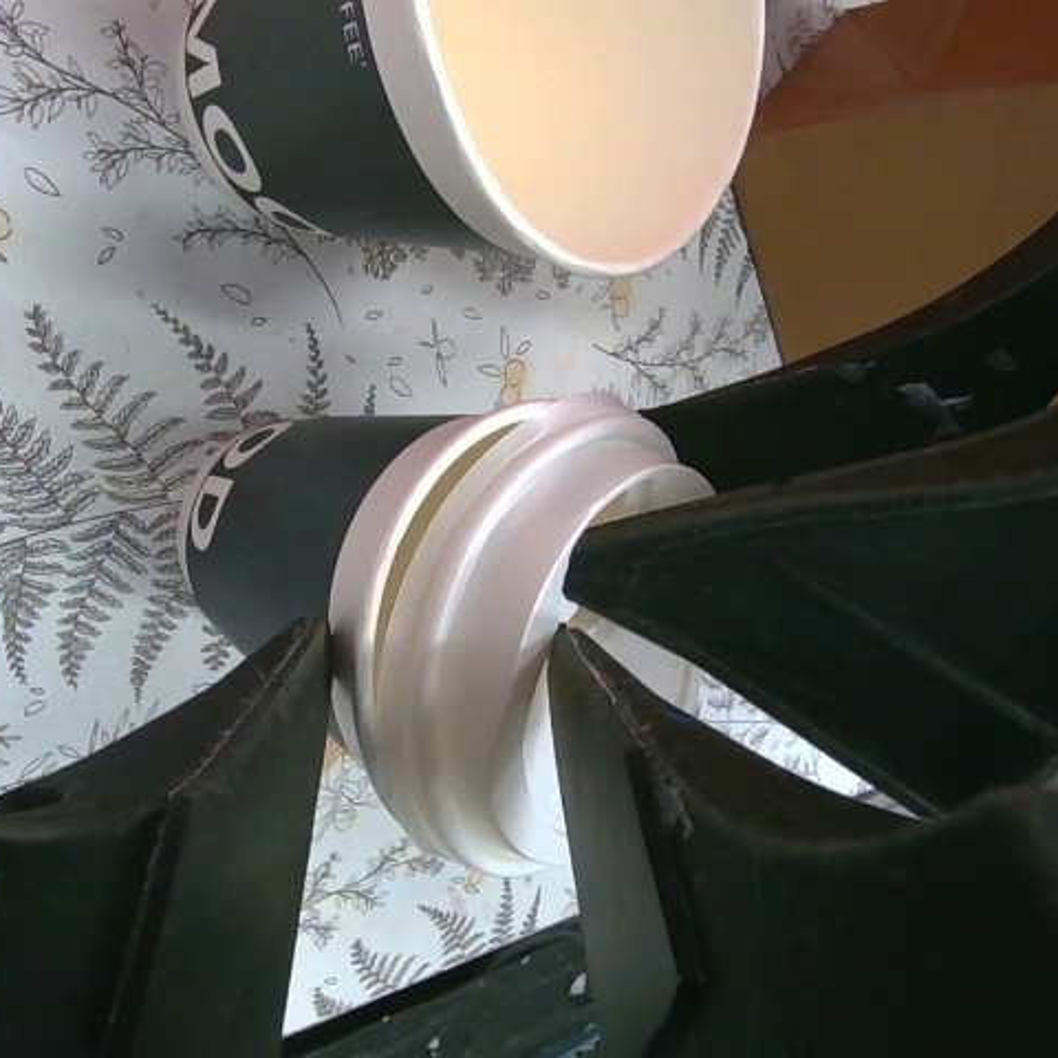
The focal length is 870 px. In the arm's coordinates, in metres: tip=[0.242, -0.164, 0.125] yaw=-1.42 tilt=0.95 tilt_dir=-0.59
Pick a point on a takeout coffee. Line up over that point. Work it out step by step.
Takeout coffee: pixel (569, 133)
Where the gripper would land: (440, 641)
Gap right in the picture ≈ 0.038 m
Gap up in the picture ≈ 0.088 m
Picture right, in the arm's axes = (cos(yaw), sin(yaw)) = (cos(-1.42), sin(-1.42)) = (0.150, -0.989)
Picture up, in the arm's axes = (-sin(yaw), cos(yaw)) = (0.989, 0.150)
Move = gap right · picture right + gap up · picture up = 0.038 · (0.150, -0.989) + 0.088 · (0.989, 0.150) = (0.093, -0.024) m
Goal = tip + move = (0.242, -0.164) + (0.093, -0.024) = (0.335, -0.188) m
Length of the move = √(0.093² + (-0.024)²) = 0.096 m
Lined up before the move (within 0.02 m)? 0.096 ≥ 0.02, so no
